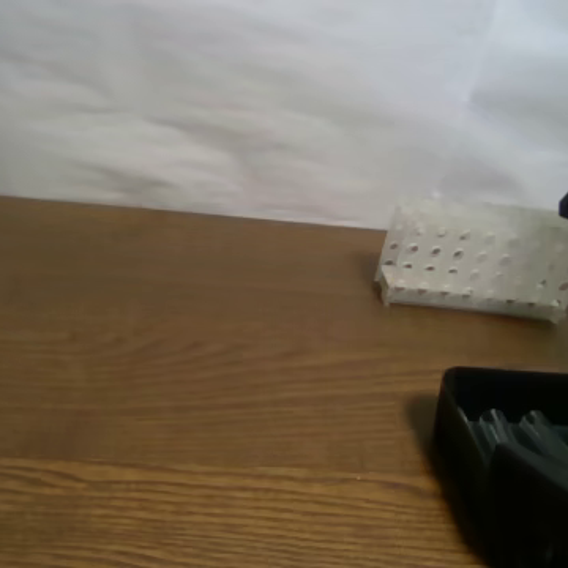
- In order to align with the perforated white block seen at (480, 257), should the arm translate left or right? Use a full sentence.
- In the photo, the perforated white block seen at (480, 257) is found to the right of the gripper.
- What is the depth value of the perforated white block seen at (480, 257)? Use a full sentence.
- The perforated white block seen at (480, 257) appears at a camera distance of 46.5 cm.
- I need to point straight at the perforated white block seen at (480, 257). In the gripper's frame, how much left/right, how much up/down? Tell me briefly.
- Go 21.5 cm right and 10.9 cm down.
